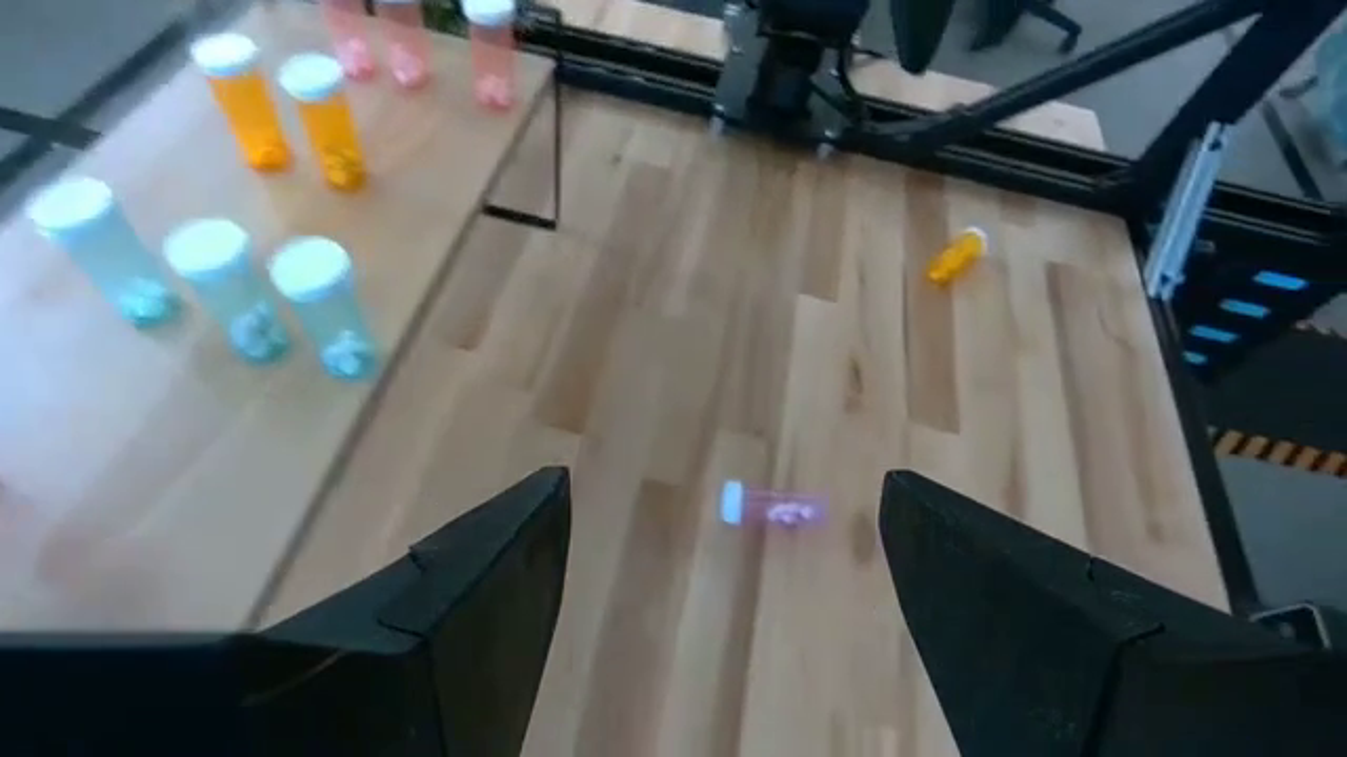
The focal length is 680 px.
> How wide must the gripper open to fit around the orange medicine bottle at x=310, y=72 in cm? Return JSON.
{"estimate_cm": 2.4}
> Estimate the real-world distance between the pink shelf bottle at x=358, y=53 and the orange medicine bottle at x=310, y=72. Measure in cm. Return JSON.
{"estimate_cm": 10.7}
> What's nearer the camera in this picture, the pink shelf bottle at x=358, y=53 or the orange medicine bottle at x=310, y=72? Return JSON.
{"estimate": "orange medicine bottle"}
